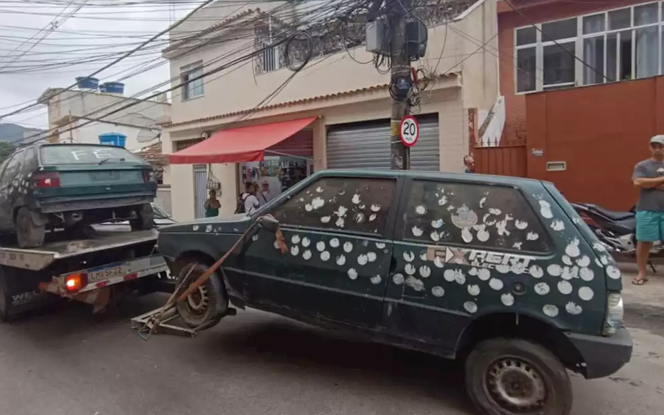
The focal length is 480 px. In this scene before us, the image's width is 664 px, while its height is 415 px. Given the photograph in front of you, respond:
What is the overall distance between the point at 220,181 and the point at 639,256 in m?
11.3

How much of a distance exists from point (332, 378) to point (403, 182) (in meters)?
1.69

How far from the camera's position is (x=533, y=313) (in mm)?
3042

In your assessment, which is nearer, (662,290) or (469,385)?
(469,385)

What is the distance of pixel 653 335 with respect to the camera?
16.4 ft

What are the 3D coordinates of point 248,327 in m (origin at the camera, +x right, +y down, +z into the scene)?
(-0.91, 1.29, 5.16)

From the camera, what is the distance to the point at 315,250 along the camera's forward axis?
149 inches

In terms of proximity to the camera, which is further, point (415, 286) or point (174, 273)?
point (174, 273)

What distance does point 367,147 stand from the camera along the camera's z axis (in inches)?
443

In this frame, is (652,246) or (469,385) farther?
(652,246)

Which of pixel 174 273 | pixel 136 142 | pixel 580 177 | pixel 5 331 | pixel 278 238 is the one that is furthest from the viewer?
pixel 136 142

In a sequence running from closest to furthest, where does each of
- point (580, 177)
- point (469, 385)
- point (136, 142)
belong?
point (469, 385), point (580, 177), point (136, 142)

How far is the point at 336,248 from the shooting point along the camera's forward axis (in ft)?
12.1

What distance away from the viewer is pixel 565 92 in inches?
328

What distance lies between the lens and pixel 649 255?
6.91 m

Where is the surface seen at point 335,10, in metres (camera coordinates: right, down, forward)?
(0.06, -3.74, 9.05)

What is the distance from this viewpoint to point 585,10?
34.8 ft

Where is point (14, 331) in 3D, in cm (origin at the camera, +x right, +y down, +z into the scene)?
(-375, 146, 553)

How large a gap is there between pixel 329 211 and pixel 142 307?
3669mm

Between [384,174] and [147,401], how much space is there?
251 centimetres

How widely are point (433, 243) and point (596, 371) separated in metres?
1.22

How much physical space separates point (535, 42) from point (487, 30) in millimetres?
1319

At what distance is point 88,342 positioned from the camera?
5.00 metres
